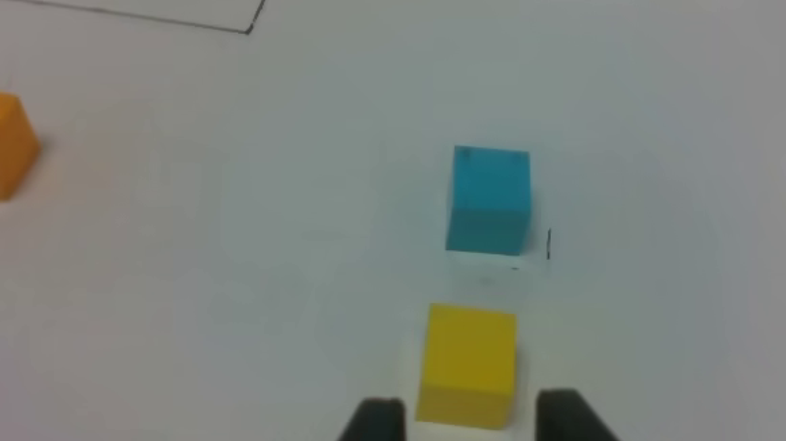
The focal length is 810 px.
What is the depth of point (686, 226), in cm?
45.3
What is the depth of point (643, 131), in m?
0.499
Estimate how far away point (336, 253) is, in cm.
42.7
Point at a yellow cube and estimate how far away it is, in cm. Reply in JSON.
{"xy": [470, 356], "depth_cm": 35.8}
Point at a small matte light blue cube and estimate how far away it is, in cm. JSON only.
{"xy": [491, 192], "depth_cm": 41.2}
